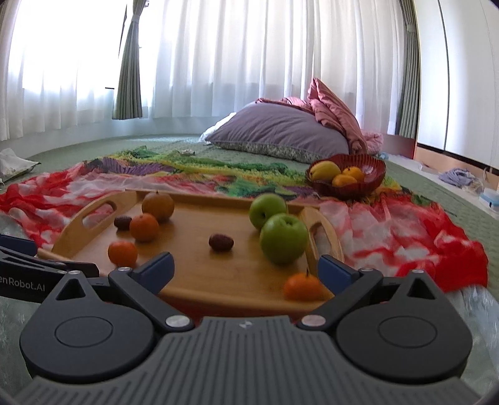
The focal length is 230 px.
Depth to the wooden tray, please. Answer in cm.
23.1 cm

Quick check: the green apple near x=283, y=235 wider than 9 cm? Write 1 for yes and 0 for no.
0

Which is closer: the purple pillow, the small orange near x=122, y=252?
The small orange

